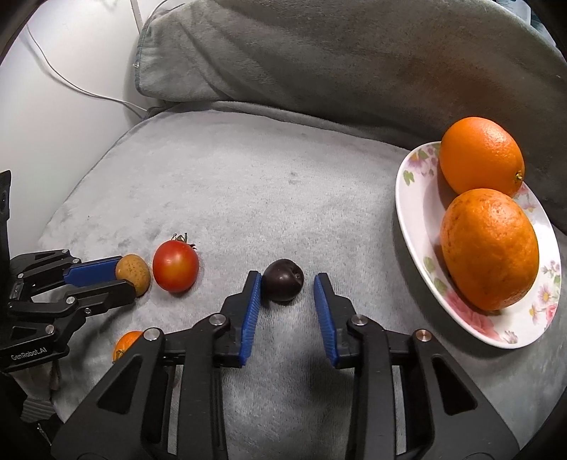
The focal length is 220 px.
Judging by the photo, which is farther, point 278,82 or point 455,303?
point 278,82

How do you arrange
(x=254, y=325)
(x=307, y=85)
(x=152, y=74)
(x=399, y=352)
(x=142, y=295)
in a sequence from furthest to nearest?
(x=152, y=74) > (x=307, y=85) > (x=142, y=295) > (x=254, y=325) > (x=399, y=352)

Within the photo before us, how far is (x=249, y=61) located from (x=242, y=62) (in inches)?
0.42

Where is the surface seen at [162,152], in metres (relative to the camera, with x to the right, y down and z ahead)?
(-0.158, -0.092, 0.239)

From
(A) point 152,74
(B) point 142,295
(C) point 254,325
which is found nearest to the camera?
(C) point 254,325

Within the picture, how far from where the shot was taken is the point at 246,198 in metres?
0.172

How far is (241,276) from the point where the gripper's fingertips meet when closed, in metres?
0.029

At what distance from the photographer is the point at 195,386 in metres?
0.044

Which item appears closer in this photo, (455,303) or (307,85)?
(455,303)

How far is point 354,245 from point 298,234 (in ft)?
0.125

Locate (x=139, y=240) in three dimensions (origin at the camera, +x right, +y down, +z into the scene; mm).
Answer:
(-127, 15, 159)

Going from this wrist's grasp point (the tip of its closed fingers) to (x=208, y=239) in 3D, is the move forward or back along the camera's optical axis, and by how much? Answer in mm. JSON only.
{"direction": "forward", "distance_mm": 23}

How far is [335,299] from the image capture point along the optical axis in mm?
93

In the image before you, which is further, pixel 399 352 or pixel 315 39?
pixel 315 39

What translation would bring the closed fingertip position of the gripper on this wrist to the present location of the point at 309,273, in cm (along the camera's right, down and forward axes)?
(1.4, -0.6, 0.0)

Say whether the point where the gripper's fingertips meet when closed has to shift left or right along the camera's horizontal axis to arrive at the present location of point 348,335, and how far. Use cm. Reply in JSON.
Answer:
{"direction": "right", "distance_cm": 2.3}

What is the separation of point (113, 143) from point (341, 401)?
19.15 inches

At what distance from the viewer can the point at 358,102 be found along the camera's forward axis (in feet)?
0.609

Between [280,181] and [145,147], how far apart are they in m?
0.231

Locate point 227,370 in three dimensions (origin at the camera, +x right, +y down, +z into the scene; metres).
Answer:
(-0.032, 0.081, 0.098)

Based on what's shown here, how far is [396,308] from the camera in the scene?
10.9 cm

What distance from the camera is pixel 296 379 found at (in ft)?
0.304

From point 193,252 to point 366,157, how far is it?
16.6cm

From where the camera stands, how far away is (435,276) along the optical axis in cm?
9.1

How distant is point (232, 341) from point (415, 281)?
0.111 metres

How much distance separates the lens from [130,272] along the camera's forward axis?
0.121 m

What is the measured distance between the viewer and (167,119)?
30.4 centimetres
